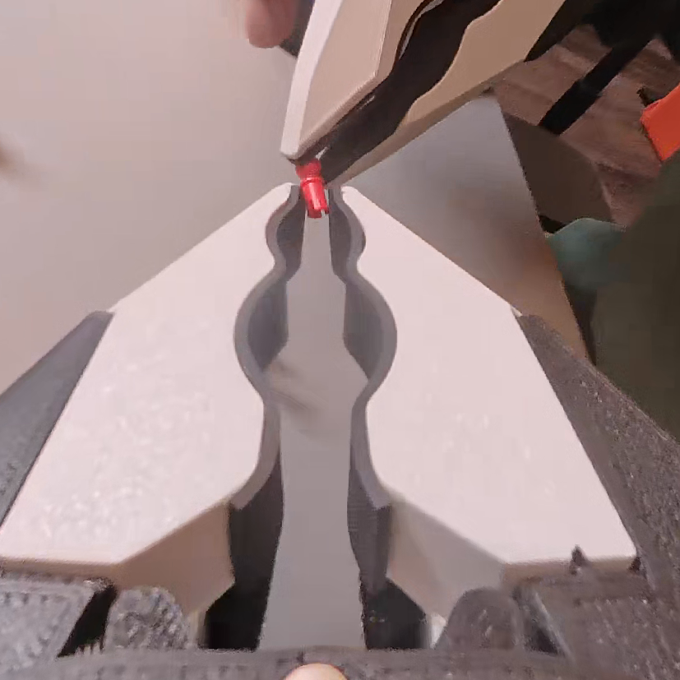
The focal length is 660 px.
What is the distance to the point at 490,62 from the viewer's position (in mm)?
155

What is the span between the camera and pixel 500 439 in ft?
0.262

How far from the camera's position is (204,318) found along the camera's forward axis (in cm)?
9.5

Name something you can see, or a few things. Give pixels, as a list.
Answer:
- small red pin (309,198)

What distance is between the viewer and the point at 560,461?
7.8 cm

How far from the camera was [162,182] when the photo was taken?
0.227 m

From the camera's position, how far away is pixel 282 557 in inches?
7.43
